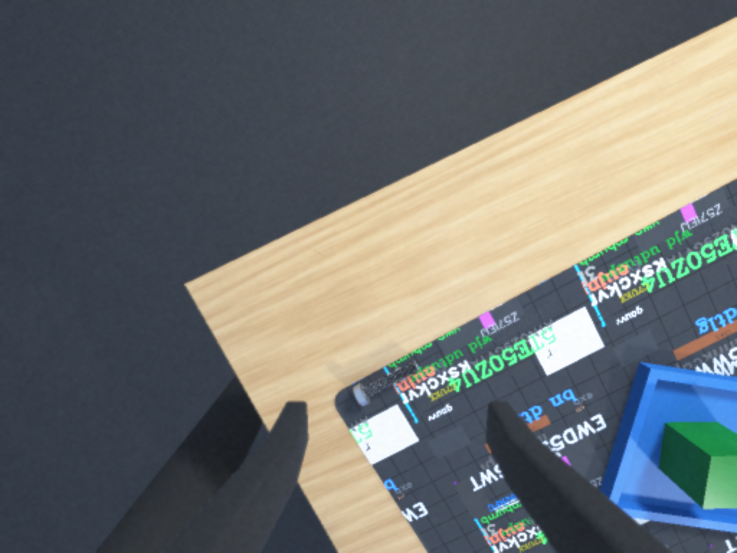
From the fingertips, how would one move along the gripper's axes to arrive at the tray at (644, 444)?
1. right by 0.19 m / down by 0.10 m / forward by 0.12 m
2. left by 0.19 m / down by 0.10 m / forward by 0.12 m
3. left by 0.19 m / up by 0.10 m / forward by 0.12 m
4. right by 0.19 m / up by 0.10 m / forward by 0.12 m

1

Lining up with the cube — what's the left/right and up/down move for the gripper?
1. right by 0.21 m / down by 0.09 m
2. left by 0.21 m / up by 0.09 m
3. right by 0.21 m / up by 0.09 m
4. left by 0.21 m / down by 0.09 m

1

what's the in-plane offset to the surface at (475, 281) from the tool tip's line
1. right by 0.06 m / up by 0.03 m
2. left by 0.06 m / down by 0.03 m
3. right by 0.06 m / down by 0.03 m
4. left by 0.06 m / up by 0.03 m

1

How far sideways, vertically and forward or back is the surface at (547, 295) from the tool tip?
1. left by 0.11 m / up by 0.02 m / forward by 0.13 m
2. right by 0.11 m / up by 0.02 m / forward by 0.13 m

2

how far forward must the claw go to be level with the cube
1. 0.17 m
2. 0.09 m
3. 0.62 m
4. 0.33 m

2

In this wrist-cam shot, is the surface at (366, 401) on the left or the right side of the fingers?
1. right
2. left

2

